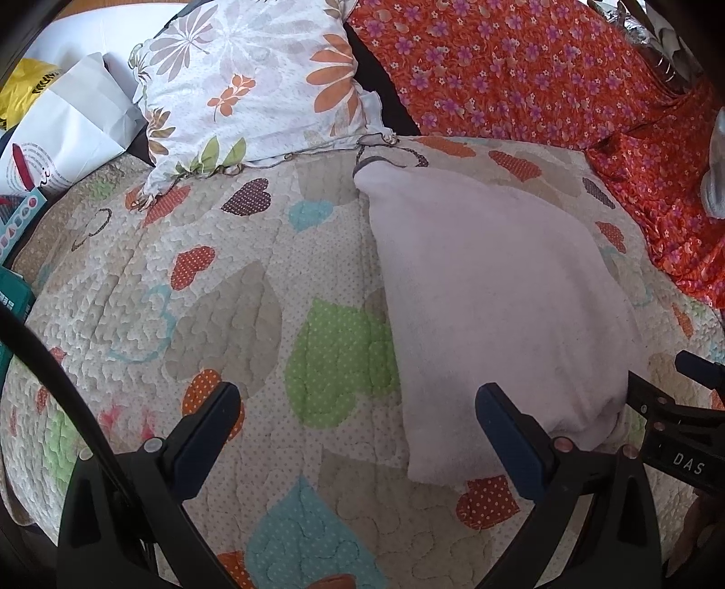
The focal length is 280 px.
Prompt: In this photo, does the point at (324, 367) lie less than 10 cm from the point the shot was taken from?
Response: No.

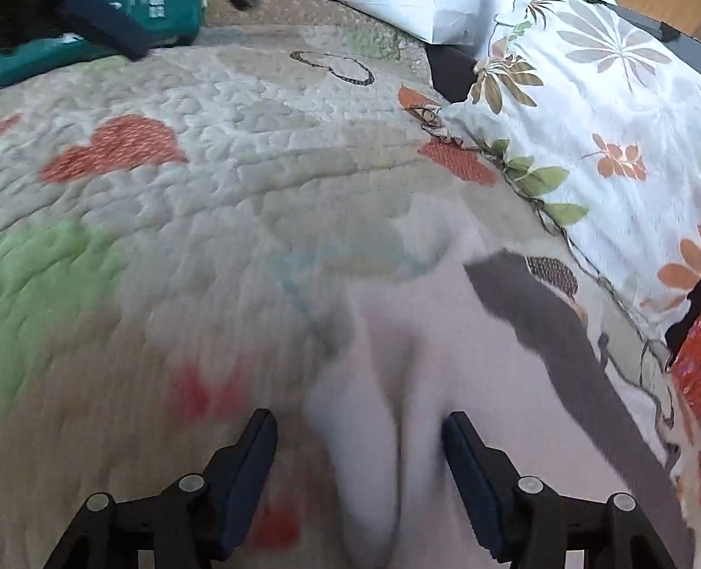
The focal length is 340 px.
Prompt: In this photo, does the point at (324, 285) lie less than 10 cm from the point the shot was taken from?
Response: No.

